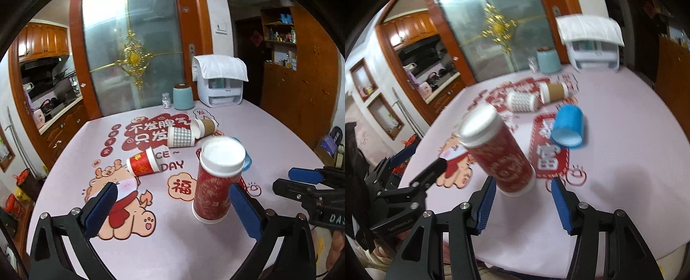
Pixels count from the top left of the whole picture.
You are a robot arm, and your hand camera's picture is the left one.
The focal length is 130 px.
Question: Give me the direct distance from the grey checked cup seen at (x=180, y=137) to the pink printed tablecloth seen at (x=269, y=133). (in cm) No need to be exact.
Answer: 41 cm

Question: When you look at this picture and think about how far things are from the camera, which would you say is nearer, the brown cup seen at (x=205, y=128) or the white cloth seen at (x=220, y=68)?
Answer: the brown cup

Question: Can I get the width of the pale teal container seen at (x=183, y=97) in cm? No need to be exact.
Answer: 11 cm

